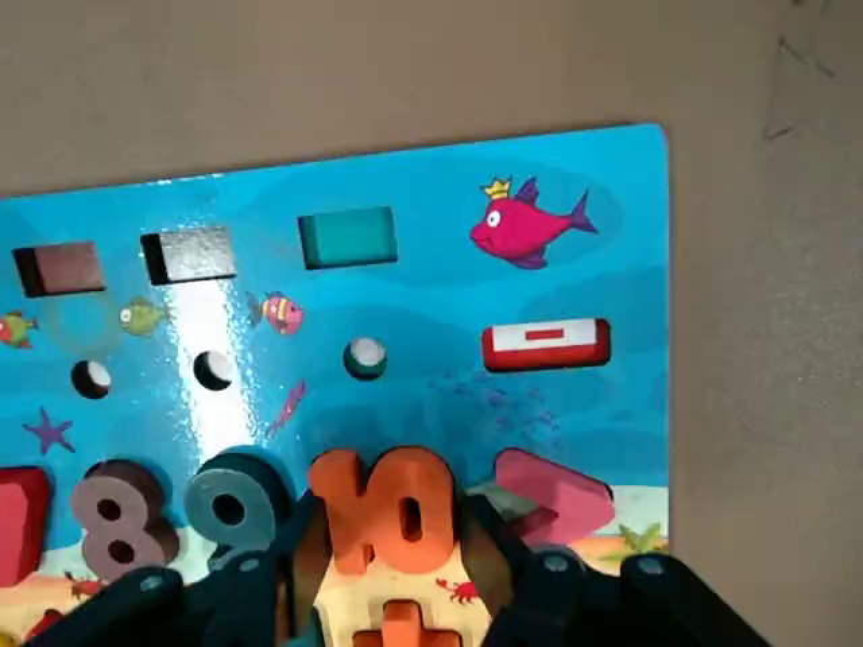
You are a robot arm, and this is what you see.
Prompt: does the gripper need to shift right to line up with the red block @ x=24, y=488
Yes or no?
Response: no

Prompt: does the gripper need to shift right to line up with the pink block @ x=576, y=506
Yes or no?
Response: yes

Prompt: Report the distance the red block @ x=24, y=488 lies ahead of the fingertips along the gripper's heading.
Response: approximately 0.6 cm

